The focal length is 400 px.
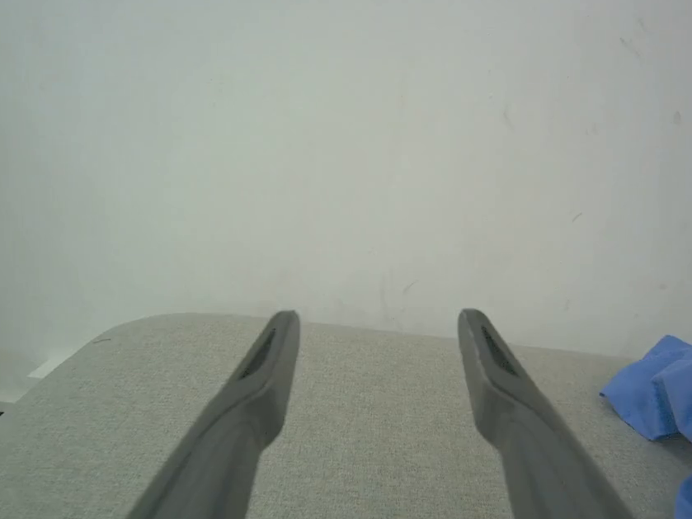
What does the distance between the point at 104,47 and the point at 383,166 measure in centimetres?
34.9

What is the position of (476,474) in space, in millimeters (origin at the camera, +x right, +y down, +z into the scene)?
(85, 142, 249)

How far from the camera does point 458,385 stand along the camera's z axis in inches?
13.33

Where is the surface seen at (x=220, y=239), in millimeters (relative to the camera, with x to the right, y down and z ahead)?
(-169, -26, 578)

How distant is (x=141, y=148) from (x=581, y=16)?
1.772 feet

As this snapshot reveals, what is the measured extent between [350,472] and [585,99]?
47.1 centimetres

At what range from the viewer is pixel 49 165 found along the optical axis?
1.880 feet

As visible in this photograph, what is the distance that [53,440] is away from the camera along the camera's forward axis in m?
0.287

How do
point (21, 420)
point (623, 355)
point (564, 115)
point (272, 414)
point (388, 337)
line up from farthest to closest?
1. point (623, 355)
2. point (564, 115)
3. point (388, 337)
4. point (21, 420)
5. point (272, 414)

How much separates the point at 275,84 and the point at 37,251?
1.406 ft

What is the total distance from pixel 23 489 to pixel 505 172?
52.5 centimetres

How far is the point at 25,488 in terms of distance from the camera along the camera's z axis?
24.9cm

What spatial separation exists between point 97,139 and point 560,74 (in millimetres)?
566

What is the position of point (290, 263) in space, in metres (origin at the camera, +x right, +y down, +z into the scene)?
(-0.076, 0.006, 0.577)

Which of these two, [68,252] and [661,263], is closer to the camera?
[661,263]

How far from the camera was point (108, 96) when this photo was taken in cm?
53.0

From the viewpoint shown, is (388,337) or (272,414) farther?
(388,337)

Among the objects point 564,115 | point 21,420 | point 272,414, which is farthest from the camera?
point 564,115

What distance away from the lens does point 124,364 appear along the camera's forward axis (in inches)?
14.56

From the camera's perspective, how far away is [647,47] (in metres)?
0.426

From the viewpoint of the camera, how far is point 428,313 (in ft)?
1.887

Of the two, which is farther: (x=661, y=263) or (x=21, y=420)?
(x=661, y=263)

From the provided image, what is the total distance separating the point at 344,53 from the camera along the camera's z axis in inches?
18.68
